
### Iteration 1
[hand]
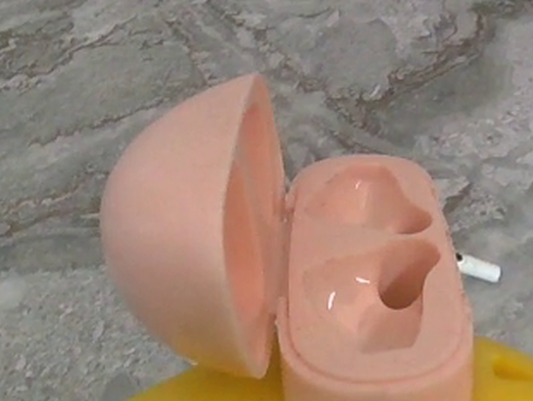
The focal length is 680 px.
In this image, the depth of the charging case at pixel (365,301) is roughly 0.076 m.
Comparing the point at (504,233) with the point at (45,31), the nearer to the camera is the point at (504,233).
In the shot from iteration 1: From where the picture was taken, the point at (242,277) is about 0.070 m away.
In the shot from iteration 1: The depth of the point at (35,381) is 0.212 m.

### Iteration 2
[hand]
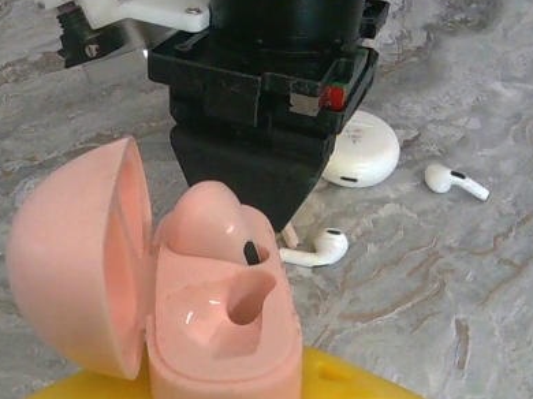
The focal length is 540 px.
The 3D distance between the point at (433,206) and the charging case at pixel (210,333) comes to 0.229 m.
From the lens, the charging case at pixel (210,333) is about 0.074 m away.

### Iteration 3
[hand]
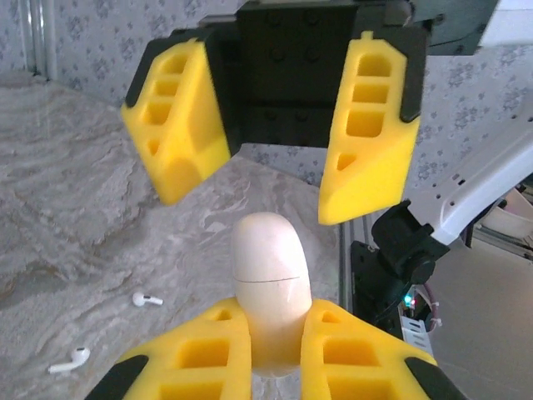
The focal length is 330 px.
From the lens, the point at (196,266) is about 0.429 m away.

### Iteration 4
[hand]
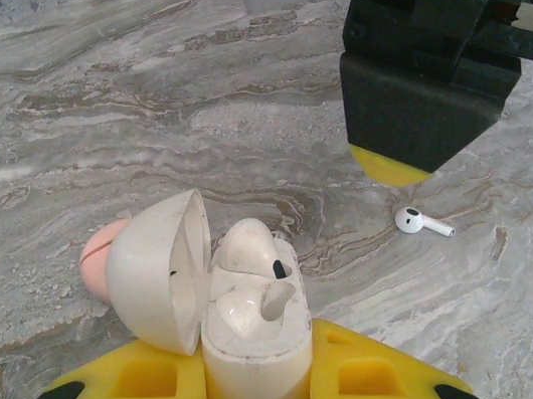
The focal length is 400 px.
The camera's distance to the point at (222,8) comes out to 0.422 m.

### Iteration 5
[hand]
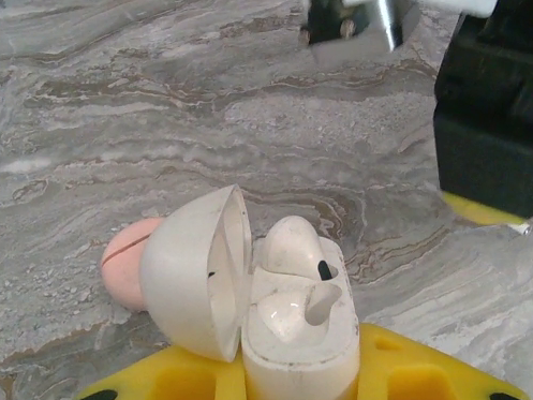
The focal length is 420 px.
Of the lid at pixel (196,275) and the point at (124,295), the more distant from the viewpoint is the point at (124,295).
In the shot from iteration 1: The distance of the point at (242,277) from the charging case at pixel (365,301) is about 0.015 m.

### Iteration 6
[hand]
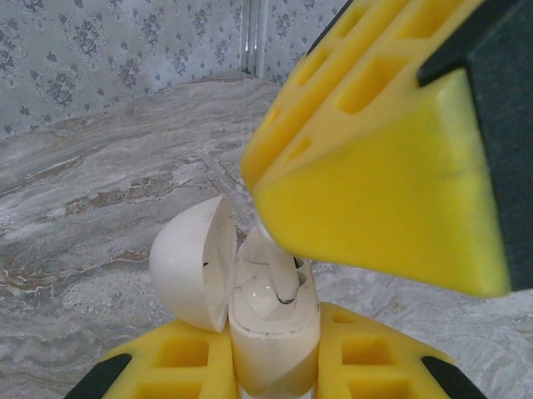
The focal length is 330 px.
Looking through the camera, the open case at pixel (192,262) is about 0.067 m away.
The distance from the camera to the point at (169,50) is 0.614 m.
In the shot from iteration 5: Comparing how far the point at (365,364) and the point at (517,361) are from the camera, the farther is the point at (517,361).
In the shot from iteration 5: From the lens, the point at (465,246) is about 0.218 m away.
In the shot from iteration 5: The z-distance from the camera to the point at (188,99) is 0.320 m.
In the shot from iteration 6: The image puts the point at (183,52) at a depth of 0.642 m.
